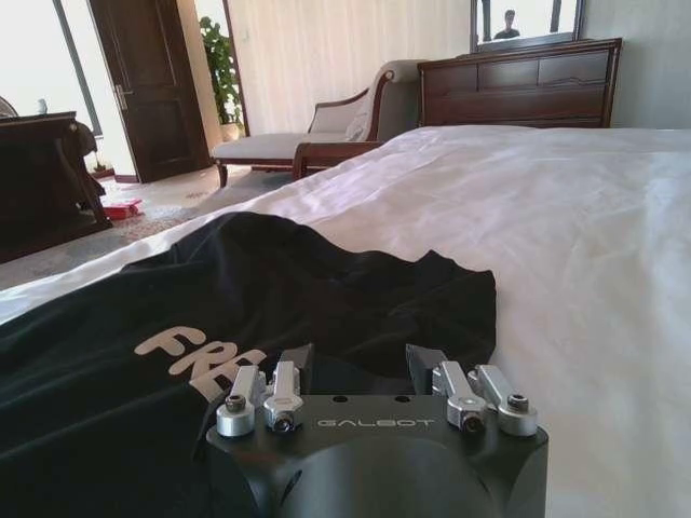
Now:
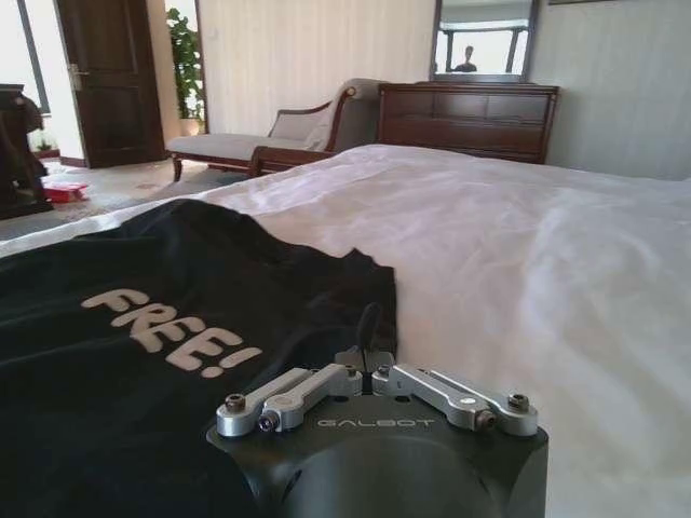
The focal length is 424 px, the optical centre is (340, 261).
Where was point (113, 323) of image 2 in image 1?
[171, 370]
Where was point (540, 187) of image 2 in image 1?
[627, 154]
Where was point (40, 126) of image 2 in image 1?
[94, 149]
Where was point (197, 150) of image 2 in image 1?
[240, 154]
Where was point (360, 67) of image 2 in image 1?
[395, 48]
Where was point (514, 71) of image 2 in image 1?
[562, 30]
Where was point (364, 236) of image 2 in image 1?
[437, 235]
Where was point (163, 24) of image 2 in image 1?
[197, 33]
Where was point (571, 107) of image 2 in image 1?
[637, 59]
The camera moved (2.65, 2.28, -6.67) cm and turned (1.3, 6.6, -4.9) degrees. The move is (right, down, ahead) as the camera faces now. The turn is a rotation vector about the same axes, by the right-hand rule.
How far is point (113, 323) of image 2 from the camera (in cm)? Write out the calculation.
Match in image 1: (171, 370)
Lens distortion: small
Without the rotation = (171, 370) rotated by (-1.3, -6.6, 4.9) degrees = (100, 369)
Parallax in y = 369 − 323 = 46 px
Pixels from centre = 369 − 261 = 108 px
Depth = (focal length × move down − pixels from centre × move ahead) / parallax = (424 × 2.28 − 108 × (-6.67)) / 46 = (966.72 − (-720.36)) / 46 = 1687.08 / 46 = 36.7 cm
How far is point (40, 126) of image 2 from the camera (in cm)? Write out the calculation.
Match in image 1: (94, 149)
Lens distortion: small
Without the rotation = (94, 149) rotated by (-1.3, -6.6, 4.9) degrees = (37, 127)
Parallax in x = 37 − 40 = -3 px, too small to triangulate
Depth by eye ≈ 328.8 cm
